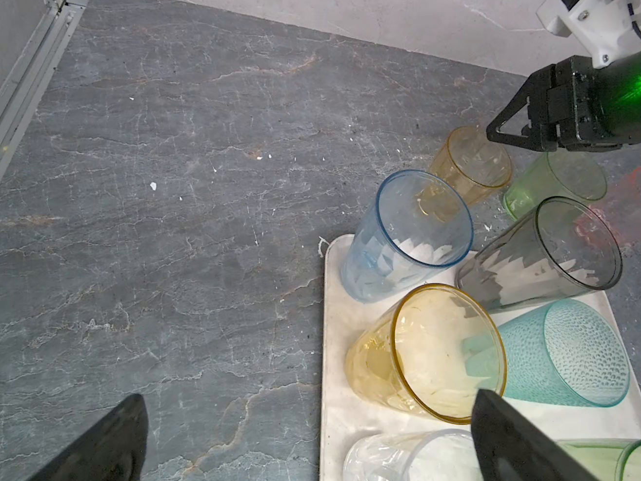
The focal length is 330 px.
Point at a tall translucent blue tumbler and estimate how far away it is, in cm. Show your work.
Location: (420, 209)
Edges: (379, 299), (444, 182)
Size in pixels = √((444 − 379)² + (299 − 182)²) = 134 px
Actual size ≈ 12.1 cm
Depth = focal length × actual size ÷ size in pixels = 330 × 12.1 ÷ 134 = 29.8 cm
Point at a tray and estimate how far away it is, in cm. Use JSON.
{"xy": [352, 418], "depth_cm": 31.5}
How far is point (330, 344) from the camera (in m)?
0.341
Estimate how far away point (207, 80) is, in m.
0.464
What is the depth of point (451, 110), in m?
0.547
